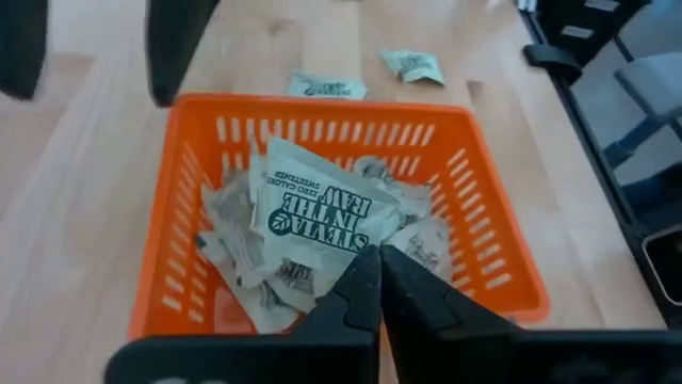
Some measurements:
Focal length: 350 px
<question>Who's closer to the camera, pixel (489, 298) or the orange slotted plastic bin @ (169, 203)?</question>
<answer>orange slotted plastic bin @ (169, 203)</answer>
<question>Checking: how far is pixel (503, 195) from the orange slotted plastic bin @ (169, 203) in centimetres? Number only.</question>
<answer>14.6</answer>
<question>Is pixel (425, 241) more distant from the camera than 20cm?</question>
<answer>no</answer>
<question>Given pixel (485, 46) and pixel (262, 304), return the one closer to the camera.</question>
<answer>pixel (262, 304)</answer>
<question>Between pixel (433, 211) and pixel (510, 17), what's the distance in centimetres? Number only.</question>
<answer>29.4</answer>
